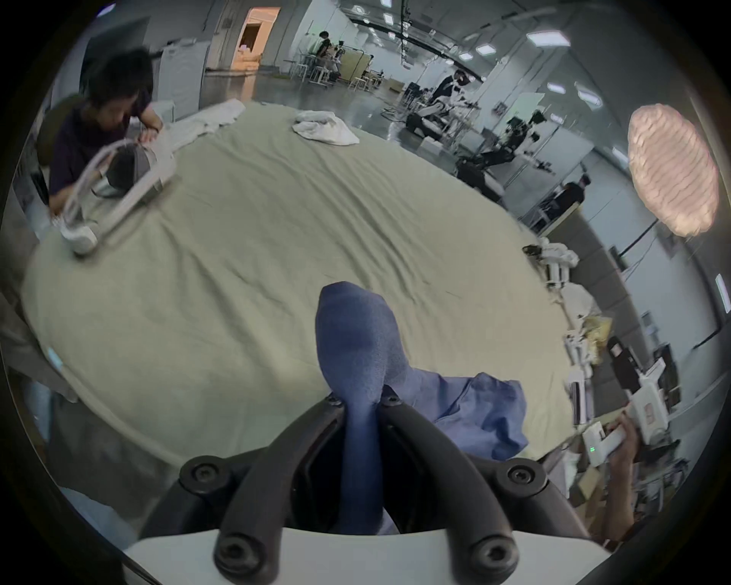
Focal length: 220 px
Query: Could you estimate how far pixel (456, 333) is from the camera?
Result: Around 372 mm
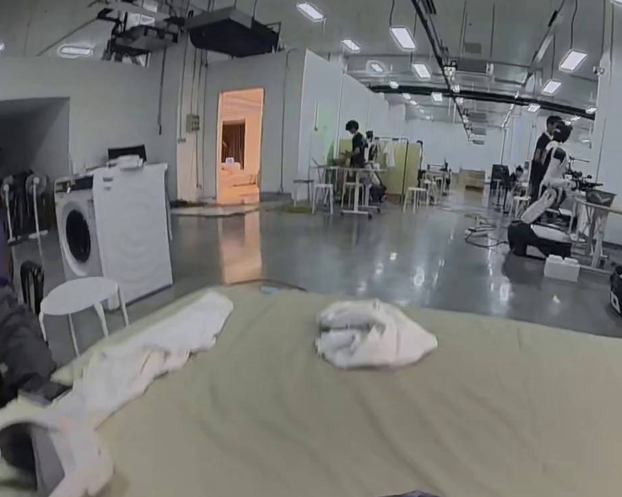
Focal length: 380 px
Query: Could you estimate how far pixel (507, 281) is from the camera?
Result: Around 2824 mm
